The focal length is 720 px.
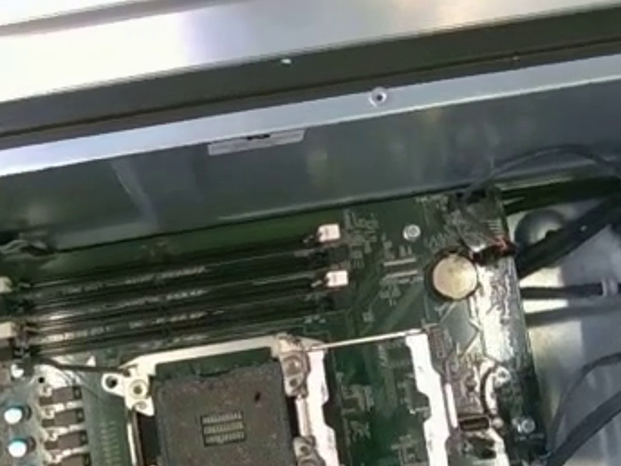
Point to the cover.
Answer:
[434,401]

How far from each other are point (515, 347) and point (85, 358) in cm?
19.5

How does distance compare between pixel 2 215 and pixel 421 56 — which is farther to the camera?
pixel 2 215

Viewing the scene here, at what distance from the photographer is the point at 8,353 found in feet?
0.963

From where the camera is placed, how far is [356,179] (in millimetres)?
302

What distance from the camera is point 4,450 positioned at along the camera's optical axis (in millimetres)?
302

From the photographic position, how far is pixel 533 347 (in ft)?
1.143

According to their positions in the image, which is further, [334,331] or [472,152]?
[334,331]

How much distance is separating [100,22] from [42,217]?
0.436 feet

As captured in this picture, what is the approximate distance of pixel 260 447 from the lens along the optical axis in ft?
1.017

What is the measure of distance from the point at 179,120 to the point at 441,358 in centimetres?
19.3

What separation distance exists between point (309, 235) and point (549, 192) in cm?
12.1

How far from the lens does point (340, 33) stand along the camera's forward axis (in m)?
0.379

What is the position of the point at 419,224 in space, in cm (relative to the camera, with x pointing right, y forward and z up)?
(4.9, 34.0, 0.3)

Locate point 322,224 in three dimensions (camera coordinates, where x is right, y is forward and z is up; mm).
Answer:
(5, 334, 3)

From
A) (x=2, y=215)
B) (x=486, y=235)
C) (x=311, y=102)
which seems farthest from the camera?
(x=486, y=235)

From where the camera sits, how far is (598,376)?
0.349 metres

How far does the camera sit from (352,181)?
1.001ft
